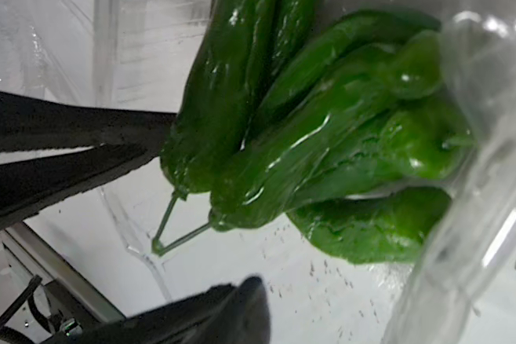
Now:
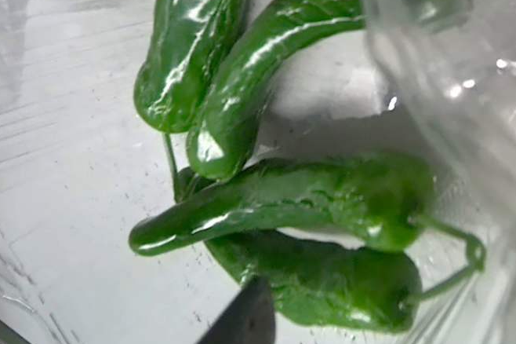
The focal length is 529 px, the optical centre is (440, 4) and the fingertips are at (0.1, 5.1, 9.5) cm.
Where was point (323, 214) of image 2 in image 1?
[372, 166]
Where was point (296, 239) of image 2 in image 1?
[358, 199]
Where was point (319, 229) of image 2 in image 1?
[378, 192]
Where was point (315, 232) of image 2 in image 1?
[375, 195]
